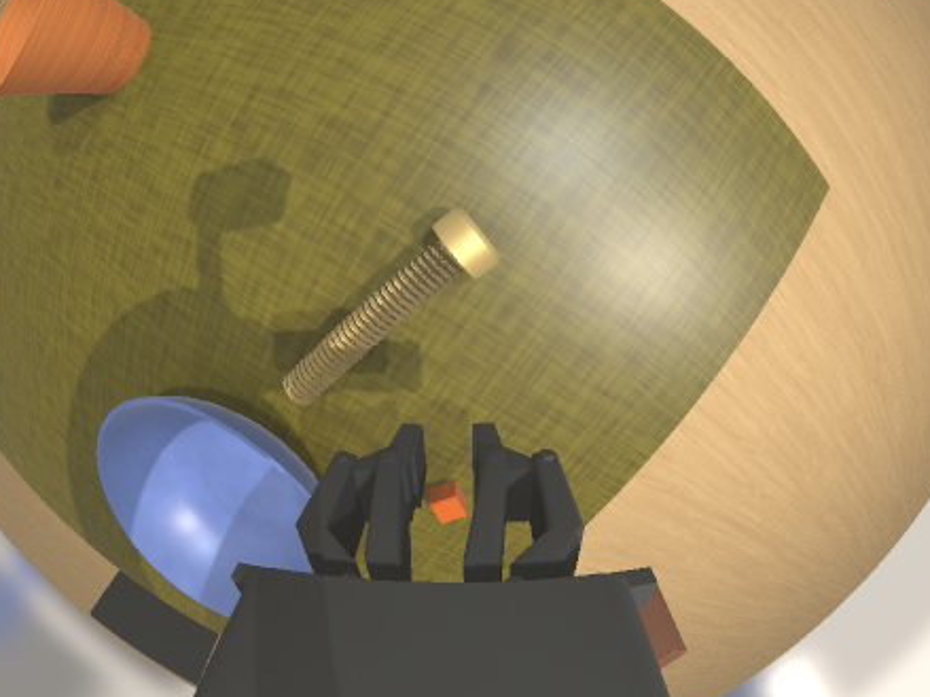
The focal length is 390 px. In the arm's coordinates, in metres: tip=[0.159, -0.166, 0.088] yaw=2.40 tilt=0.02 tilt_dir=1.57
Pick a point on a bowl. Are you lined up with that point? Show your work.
Bowl: pixel (202, 492)
Spot straight below the gripper: (453, 377)
Offset right in the image ≈ -0.193 m
Offset up in the image ≈ -0.085 m
Image right, in the arm's axes = (cos(yaw), sin(yaw)) = (cos(2.40), sin(2.40)) = (-0.737, 0.675)
Image up, in the arm's axes = (-sin(yaw), cos(yaw)) = (-0.675, -0.737)
Move = offset right × image right + offset up × image up = -0.193 × (-0.737, 0.675) + (-0.085) × (-0.675, -0.737) = (0.200, -0.068) m
Target = tip + move = (0.159, -0.166) + (0.200, -0.068) = (0.359, -0.234) m
Distance to move = √(0.200² + (-0.068)²) = 0.211 m
Lined up (within 0.02 m)? 0.211 ≥ 0.02, so no
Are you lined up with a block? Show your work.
Block: pixel (448, 503)
Spot straight below the gripper: (453, 377)
Offset right in the image ≈ -0.007 m
Offset up in the image ≈ -0.071 m
Image right, in the arm's axes = (cos(yaw), sin(yaw)) = (cos(2.40), sin(2.40)) = (-0.737, 0.675)
Image up, in the arm's axes = (-sin(yaw), cos(yaw)) = (-0.675, -0.737)
Move = offset right × image right + offset up × image up = -0.007 × (-0.737, 0.675) + (-0.071) × (-0.675, -0.737) = (0.053, 0.048) m
Target = tip + move = (0.159, -0.166) + (0.053, 0.048) = (0.212, -0.118) m
Distance to move = √(0.053² + 0.048²) = 0.072 m
Lined up (within 0.02 m)? 0.072 ≥ 0.02, so no
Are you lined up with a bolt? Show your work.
Bolt: pixel (392, 304)
Spot straight below the gripper: (453, 377)
Offset right in the image ≈ -0.025 m
Offset up in the image ≈ 0.045 m
Image right, in the arm's axes = (cos(yaw), sin(yaw)) = (cos(2.40), sin(2.40)) = (-0.737, 0.675)
Image up, in the arm's axes = (-sin(yaw), cos(yaw)) = (-0.675, -0.737)
Move = offset right × image right + offset up × image up = -0.025 × (-0.737, 0.675) + 0.045 × (-0.675, -0.737) = (-0.012, -0.050) m
Target = tip + move = (0.159, -0.166) + (-0.012, -0.050) = (0.147, -0.216) m
Distance to move = √((-0.012)² + (-0.050)²) = 0.051 m
Lined up (within 0.02 m)? 0.051 ≥ 0.02, so no
